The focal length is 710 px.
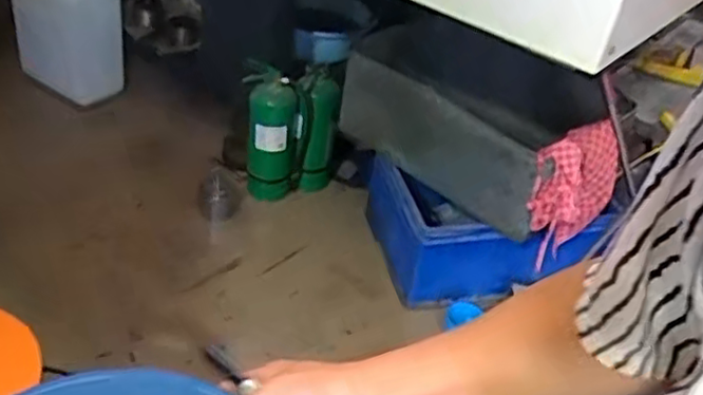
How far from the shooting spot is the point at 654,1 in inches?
44.94

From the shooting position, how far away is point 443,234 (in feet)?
5.22

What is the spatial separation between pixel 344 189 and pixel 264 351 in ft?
1.83

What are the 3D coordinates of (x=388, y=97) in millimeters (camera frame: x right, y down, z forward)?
(83, -223, 1612)

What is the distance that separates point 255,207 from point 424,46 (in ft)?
1.98

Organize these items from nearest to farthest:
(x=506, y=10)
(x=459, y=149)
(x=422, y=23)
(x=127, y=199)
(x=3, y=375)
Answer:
(x=3, y=375), (x=506, y=10), (x=459, y=149), (x=422, y=23), (x=127, y=199)

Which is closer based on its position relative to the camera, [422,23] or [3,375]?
[3,375]

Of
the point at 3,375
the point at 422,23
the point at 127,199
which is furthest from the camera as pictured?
the point at 127,199

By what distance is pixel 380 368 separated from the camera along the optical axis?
19.05 inches

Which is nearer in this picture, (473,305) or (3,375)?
(3,375)

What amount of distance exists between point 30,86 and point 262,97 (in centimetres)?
74.0

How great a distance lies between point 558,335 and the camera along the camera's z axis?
16.99 inches

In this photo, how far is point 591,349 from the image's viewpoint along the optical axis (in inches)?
15.97

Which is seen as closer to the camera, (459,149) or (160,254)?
(459,149)

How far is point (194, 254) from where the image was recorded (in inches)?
78.51

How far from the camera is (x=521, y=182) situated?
1.48 metres

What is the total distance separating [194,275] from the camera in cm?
198.5

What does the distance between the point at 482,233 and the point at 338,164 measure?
512 millimetres

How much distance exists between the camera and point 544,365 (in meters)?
0.44

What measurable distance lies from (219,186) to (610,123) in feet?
3.03

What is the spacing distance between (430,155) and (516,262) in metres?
0.36

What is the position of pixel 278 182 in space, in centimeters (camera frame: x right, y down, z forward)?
(-19.6, -4.1, 189.6)

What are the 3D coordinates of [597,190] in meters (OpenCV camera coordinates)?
(0.494, -0.013, 1.471)
